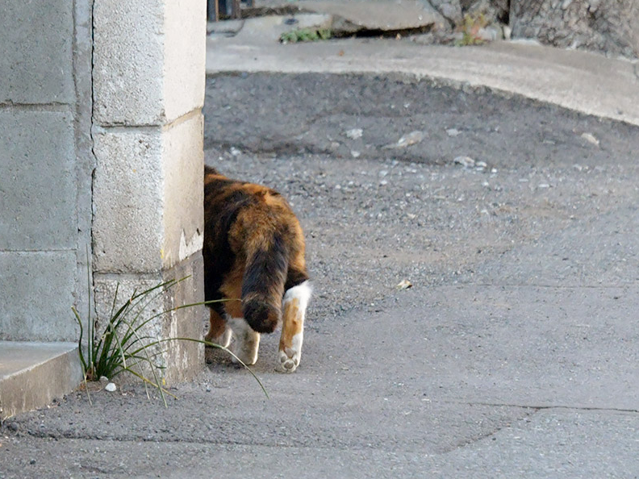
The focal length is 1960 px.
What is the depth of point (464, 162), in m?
19.187
